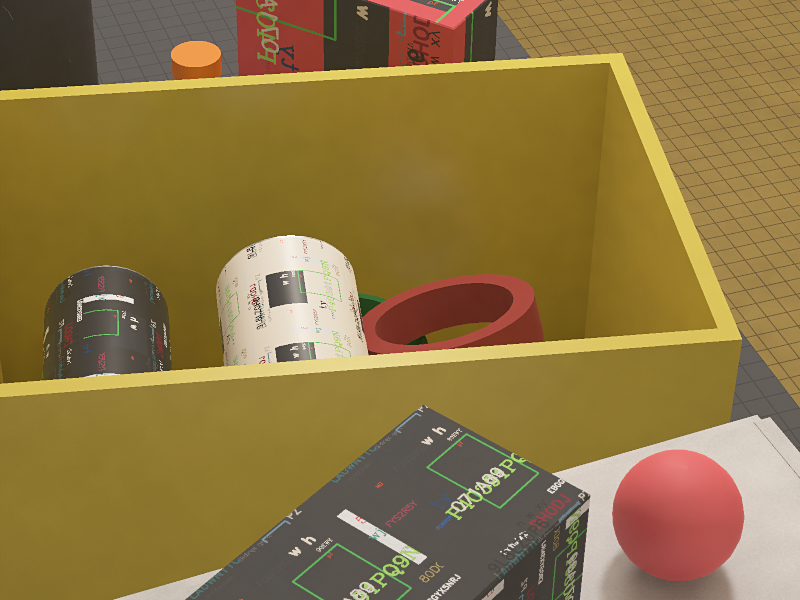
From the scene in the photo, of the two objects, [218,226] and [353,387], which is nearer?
[353,387]

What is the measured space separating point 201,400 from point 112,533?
9.4 cm

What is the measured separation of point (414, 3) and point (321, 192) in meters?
0.130

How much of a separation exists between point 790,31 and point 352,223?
5.680 feet

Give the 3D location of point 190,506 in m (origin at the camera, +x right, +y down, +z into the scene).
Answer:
(-0.102, 0.100, 1.018)

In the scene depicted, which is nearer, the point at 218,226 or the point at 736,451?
the point at 736,451

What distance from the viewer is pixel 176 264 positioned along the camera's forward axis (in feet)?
4.065

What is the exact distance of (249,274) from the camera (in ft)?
3.532

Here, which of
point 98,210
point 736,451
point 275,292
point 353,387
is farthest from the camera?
point 98,210

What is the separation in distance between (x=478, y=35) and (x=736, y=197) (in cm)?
132.8

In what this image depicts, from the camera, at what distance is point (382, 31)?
4.127 feet

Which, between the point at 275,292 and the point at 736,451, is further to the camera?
the point at 275,292

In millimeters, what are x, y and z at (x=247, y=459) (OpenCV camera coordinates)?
(-73, 76, 1004)

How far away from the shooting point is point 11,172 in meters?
1.183

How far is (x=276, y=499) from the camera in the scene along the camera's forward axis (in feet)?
3.355

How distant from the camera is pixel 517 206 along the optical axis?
4.093 feet

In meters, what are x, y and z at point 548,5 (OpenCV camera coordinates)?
(0.205, -0.406, 2.889)

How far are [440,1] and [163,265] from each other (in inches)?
8.98

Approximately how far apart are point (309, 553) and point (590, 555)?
14.7 cm

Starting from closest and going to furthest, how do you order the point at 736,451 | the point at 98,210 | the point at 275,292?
the point at 736,451, the point at 275,292, the point at 98,210

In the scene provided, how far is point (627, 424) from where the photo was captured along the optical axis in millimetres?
1024

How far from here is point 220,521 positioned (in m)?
1.027

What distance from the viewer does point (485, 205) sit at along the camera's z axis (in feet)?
4.080
